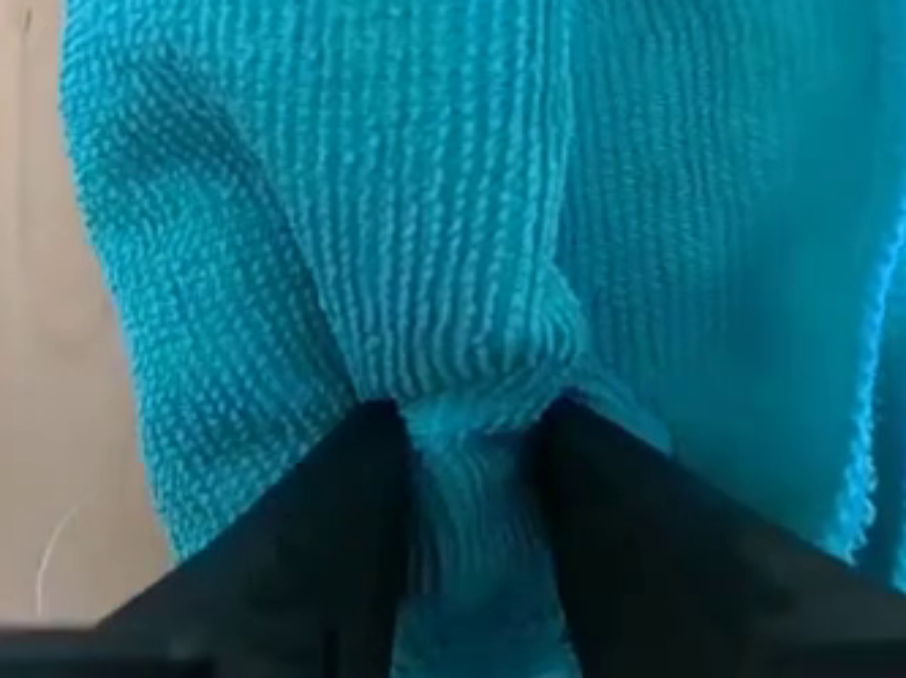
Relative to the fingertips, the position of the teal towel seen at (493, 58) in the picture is higher.
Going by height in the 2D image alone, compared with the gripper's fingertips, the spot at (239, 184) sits higher.
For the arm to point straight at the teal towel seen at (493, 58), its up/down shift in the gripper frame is 46 mm up.
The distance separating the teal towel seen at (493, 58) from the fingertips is 47 mm.
